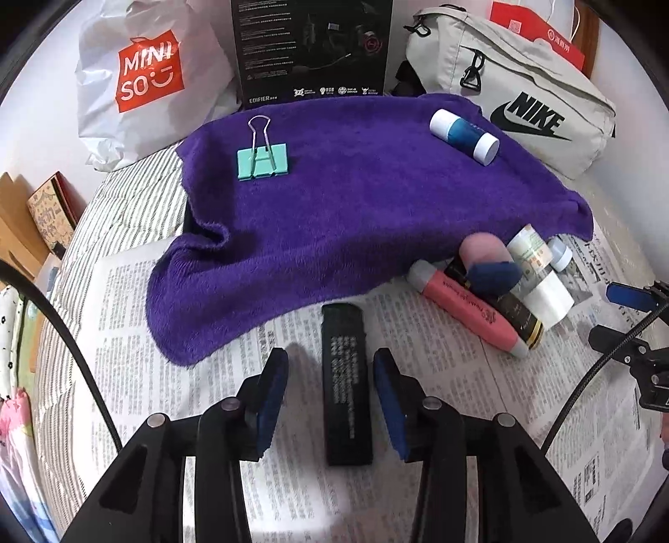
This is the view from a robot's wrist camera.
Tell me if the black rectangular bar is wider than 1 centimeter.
yes

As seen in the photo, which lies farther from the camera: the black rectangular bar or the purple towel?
the purple towel

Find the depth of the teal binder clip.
about 18.7 centimeters

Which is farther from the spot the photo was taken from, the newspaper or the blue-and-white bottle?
the blue-and-white bottle

